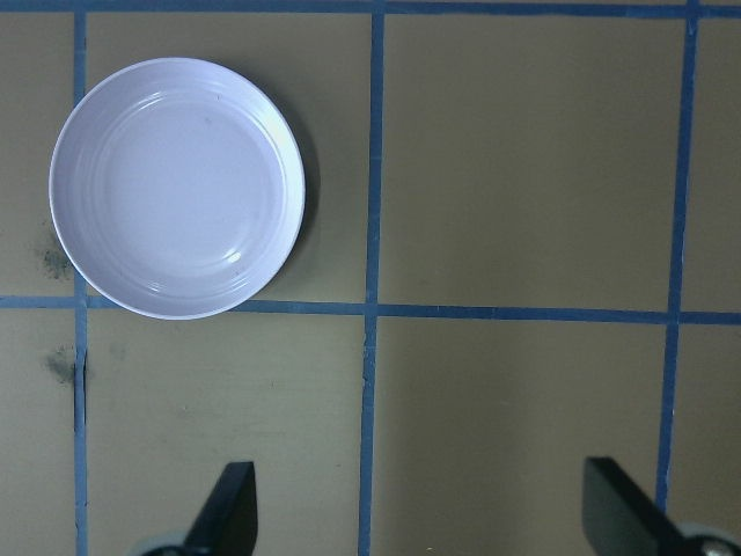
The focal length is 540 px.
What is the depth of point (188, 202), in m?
0.429
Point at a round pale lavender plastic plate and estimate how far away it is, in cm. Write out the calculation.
Position in the image: (176, 174)
Edge pixels: (176, 58), (176, 319)
Span in the image = 319 - 58 = 261 px
Actual span ≈ 19.7 cm
Distance = focal length * actual span / span in the image = 540 * 19.7 / 261 = 40.8 cm
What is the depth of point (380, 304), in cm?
43.1
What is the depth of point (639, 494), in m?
0.124
